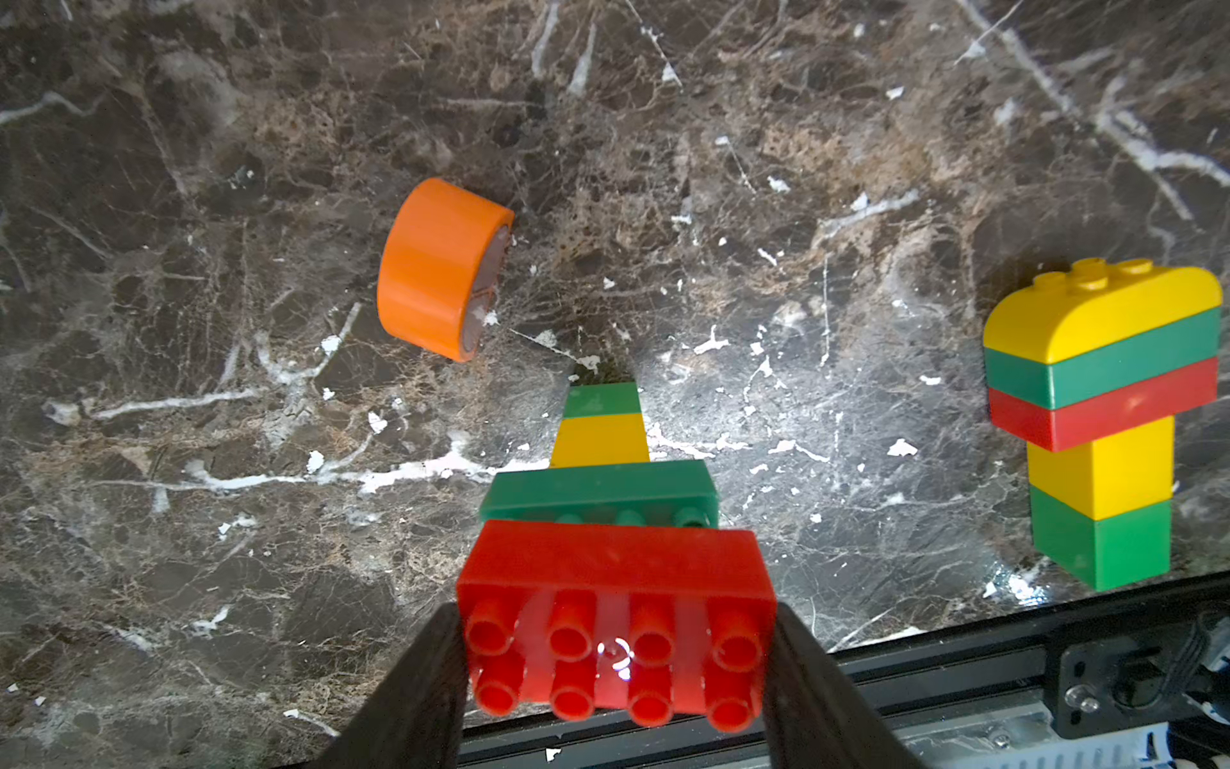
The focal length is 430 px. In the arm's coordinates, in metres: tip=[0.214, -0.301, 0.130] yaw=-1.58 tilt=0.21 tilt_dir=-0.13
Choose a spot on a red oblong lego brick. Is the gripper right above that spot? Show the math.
Red oblong lego brick: pixel (615, 578)
Going straight down, the gripper lands at: (610, 629)
Error right in the picture ≈ 0.001 m
Error up in the picture ≈ 0.016 m
Picture right, in the arm's axes = (cos(yaw), sin(yaw)) = (cos(-1.58), sin(-1.58)) = (-0.009, -1.000)
Picture up, in the arm's axes = (-sin(yaw), cos(yaw)) = (1.000, -0.009)
Move = error right × picture right + error up × picture up = 0.001 × (-0.009, -1.000) + 0.016 × (1.000, -0.009) = (0.016, -0.001) m
New position = tip + move = (0.214, -0.301) + (0.016, -0.001) = (0.230, -0.302) m
Length of the move = √(0.016² + (-0.001)²) = 0.016 m
Lined up (within 0.02 m)? 0.016 < 0.02, so yes
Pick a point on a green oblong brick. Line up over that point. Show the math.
Green oblong brick: pixel (600, 489)
Going straight down, the gripper lands at: (610, 629)
Error right in the picture ≈ -0.002 m
Error up in the picture ≈ 0.019 m
Picture right, in the arm's axes = (cos(yaw), sin(yaw)) = (cos(-1.58), sin(-1.58)) = (-0.009, -1.000)
Picture up, in the arm's axes = (-sin(yaw), cos(yaw)) = (1.000, -0.009)
Move = error right × picture right + error up × picture up = -0.002 × (-0.009, -1.000) + 0.019 × (1.000, -0.009) = (0.019, 0.002) m
New position = tip + move = (0.214, -0.301) + (0.019, 0.002) = (0.233, -0.299) m
Length of the move = √(0.019² + 0.002²) = 0.019 m
Lined up already (within 0.02 m)? 0.019 < 0.02, so yes
